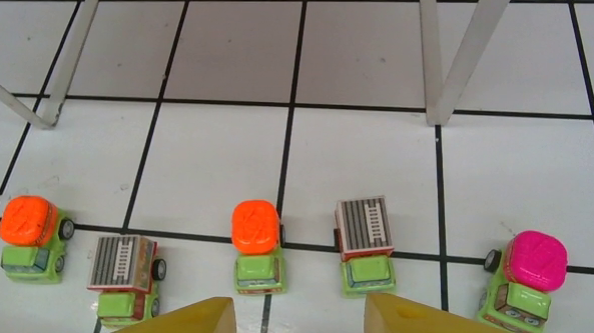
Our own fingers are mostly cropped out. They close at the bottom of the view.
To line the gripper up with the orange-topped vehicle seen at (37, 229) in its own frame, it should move 15.0 cm left and 6.0 cm down.
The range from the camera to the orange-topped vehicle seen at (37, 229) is 22.8 cm.
